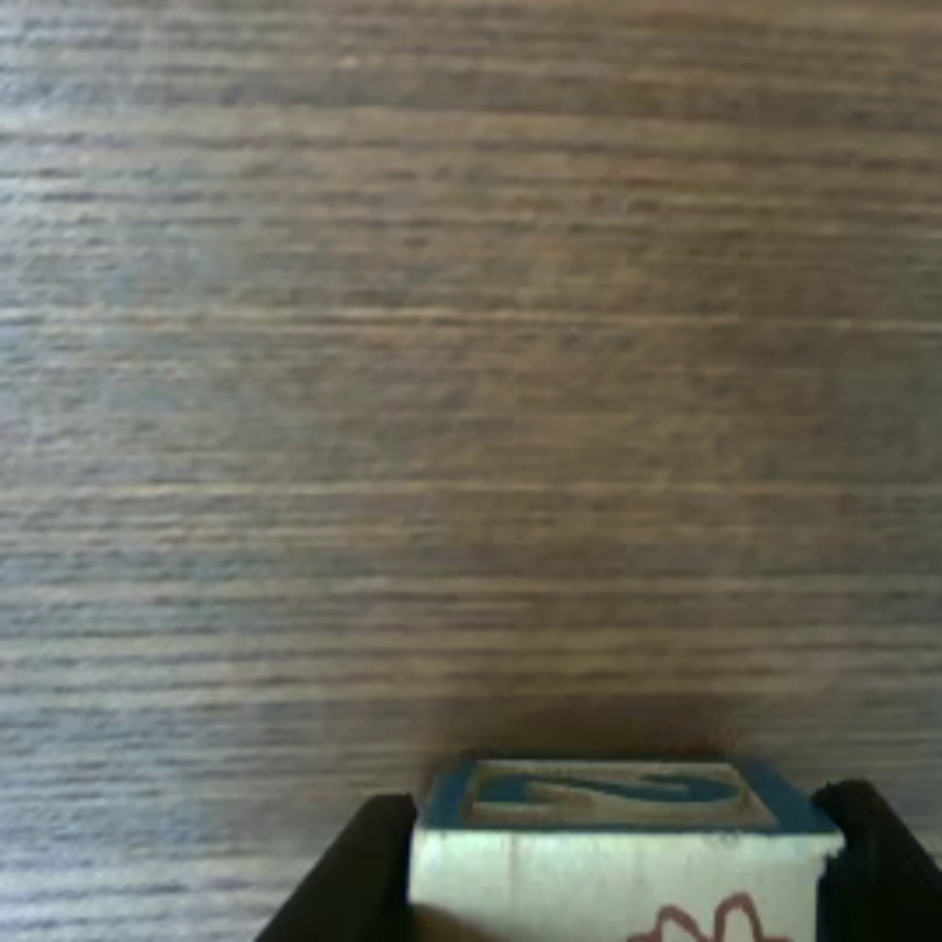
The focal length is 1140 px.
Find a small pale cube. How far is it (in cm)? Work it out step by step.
Position in the image: (614, 873)
Opposite edges: (418, 919), (814, 919)
Size in the image = 814 - 418 = 396 px
Real size ~ 2.6 cm
Depth = focal length * real size / size in the image = 1140 * 2.6 / 396 = 7.5 cm
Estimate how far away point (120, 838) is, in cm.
10.0
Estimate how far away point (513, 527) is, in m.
0.100
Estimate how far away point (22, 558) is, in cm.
9.5
